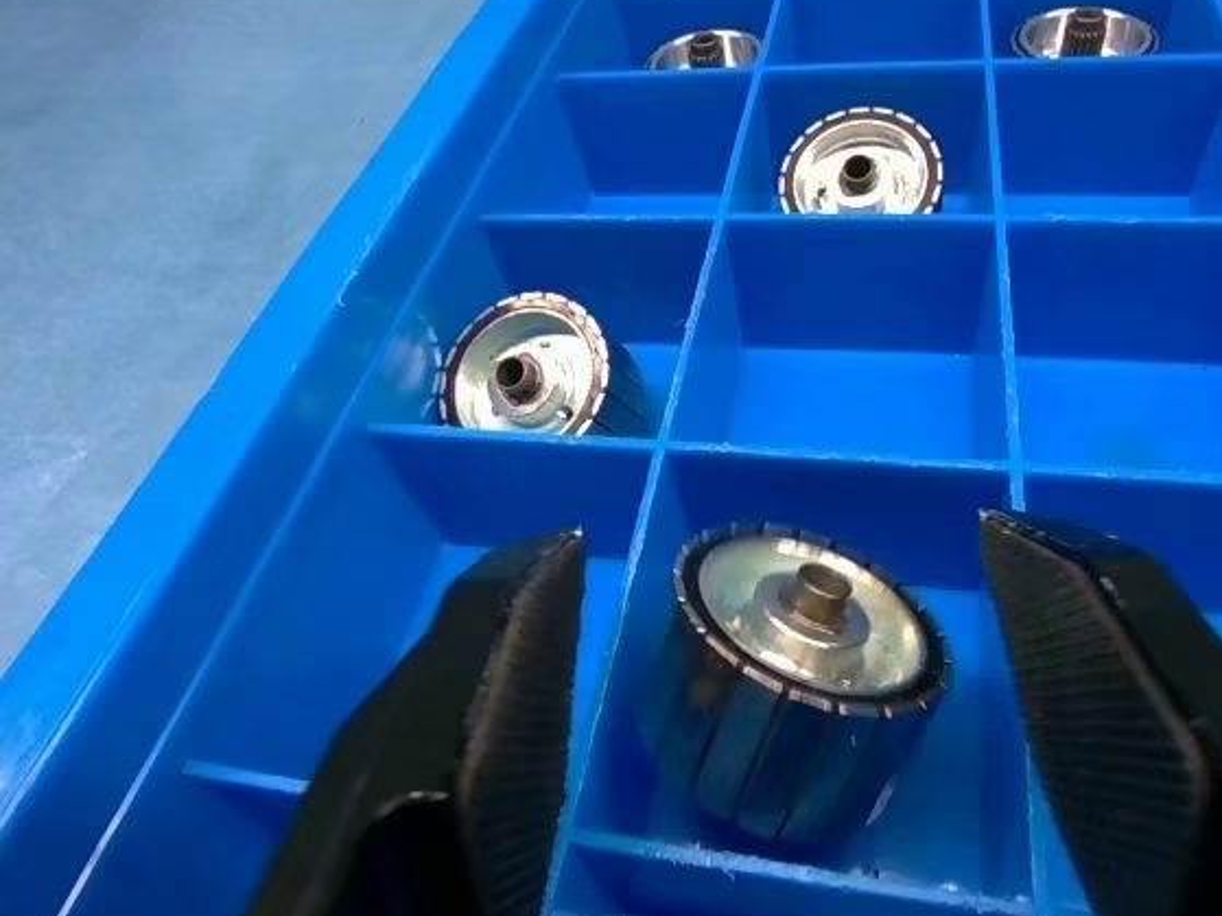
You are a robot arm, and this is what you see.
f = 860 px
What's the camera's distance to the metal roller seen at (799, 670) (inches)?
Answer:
Roughly 4.5 inches.
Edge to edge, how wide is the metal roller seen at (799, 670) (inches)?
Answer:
Somewhere near 1.4 inches.
